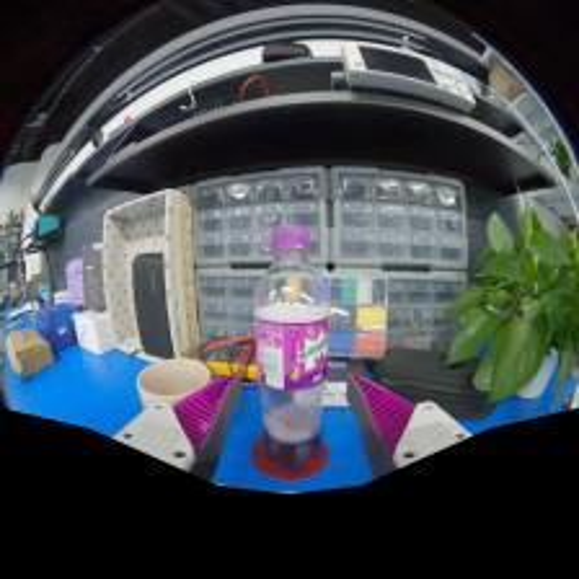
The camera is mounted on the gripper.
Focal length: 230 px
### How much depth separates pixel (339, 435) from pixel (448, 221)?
0.097 meters.

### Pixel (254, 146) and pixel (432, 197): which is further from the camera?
Pixel (254, 146).

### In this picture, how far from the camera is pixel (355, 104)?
0.218 meters.

